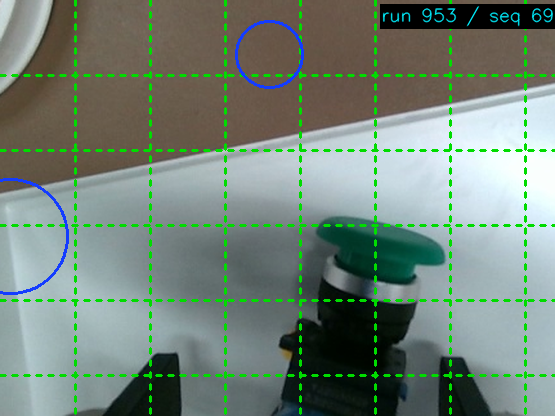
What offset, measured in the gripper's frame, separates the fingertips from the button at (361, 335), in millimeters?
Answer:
Right 15 millimeters, up 20 millimeters, back 15 millimeters.
